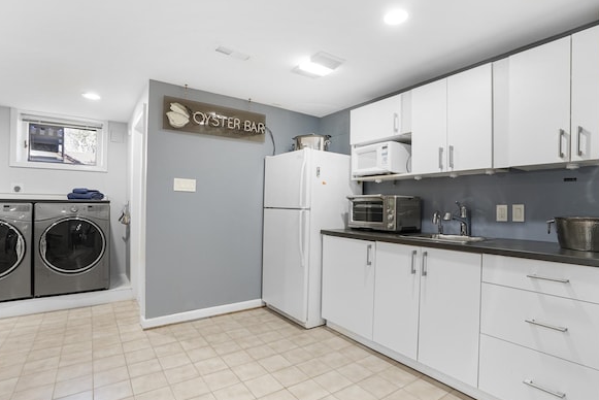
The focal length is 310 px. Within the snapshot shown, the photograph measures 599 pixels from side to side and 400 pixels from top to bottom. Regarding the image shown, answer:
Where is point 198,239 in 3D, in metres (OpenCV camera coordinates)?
(-1.03, 0.41, 3.16)

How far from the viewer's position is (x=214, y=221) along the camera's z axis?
3259 mm

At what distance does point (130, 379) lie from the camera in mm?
2046

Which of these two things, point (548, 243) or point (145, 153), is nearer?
point (548, 243)

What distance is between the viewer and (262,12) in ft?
6.31

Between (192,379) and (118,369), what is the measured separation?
0.58 metres

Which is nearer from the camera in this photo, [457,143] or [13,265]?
[457,143]

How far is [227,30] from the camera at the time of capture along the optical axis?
2.11 m

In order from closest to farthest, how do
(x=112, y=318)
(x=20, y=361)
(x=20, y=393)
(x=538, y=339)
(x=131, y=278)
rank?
(x=538, y=339)
(x=20, y=393)
(x=20, y=361)
(x=112, y=318)
(x=131, y=278)

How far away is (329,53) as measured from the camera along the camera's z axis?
2.40 m

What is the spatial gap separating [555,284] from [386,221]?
49.2 inches

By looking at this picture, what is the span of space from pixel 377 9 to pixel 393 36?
1.06ft

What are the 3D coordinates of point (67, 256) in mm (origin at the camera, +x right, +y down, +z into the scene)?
(-2721, 662, 3628)

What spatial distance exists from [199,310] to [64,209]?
205 centimetres

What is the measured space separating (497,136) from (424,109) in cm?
60

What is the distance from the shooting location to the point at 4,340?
8.57 ft

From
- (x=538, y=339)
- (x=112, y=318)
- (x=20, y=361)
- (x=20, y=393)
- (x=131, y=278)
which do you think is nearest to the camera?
(x=538, y=339)

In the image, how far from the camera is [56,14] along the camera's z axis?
76.8 inches

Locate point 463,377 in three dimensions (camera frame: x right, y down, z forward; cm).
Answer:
(100, 109, 188)

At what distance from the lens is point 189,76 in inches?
113

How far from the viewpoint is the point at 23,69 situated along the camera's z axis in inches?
108

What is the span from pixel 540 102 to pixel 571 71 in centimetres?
20
